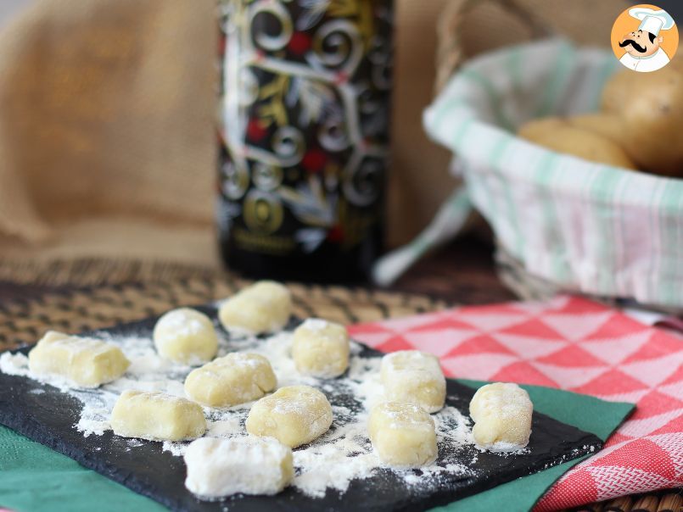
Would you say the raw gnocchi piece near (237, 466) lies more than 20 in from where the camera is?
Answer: Nope
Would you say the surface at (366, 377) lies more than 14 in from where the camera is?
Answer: Yep
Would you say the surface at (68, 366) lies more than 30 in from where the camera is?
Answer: Nope
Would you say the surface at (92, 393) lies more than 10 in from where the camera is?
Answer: Yep
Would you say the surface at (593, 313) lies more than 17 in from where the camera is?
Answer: Yep
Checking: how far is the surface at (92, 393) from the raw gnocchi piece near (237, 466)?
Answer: Around 4 in
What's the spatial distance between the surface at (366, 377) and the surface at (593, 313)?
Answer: Around 5 in
